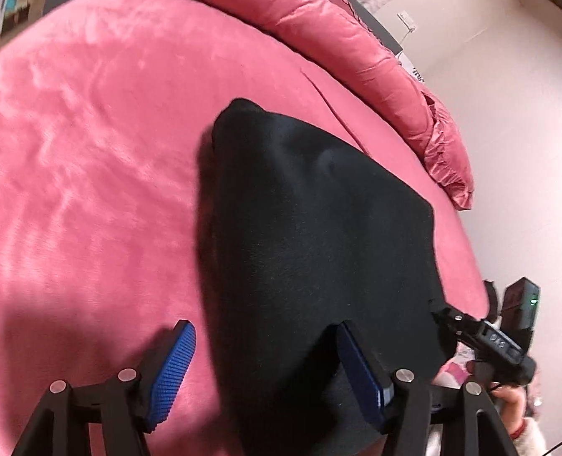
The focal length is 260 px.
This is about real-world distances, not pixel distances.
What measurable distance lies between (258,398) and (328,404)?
0.115ft

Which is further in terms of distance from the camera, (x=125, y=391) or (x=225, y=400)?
(x=225, y=400)

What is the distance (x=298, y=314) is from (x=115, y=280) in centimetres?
10.5

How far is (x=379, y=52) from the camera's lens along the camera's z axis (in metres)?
0.615

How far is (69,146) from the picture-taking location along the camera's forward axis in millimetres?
133

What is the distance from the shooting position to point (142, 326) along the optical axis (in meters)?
0.121

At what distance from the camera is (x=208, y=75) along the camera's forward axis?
10.33 inches

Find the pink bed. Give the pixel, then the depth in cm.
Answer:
(61, 171), 12.5 cm

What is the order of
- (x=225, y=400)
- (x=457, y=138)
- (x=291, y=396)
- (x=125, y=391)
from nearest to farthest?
(x=125, y=391), (x=291, y=396), (x=225, y=400), (x=457, y=138)

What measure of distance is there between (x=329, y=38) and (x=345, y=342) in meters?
0.702

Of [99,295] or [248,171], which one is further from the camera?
[248,171]

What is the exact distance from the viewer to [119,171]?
0.502 feet

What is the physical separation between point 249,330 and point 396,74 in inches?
34.46

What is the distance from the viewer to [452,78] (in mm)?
1738

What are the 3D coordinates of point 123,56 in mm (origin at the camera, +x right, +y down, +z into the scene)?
(-169, -200, 198)

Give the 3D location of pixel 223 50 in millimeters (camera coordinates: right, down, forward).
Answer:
(-82, -277, 320)

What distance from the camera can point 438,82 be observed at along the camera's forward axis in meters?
1.859

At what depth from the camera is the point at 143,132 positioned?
176 millimetres
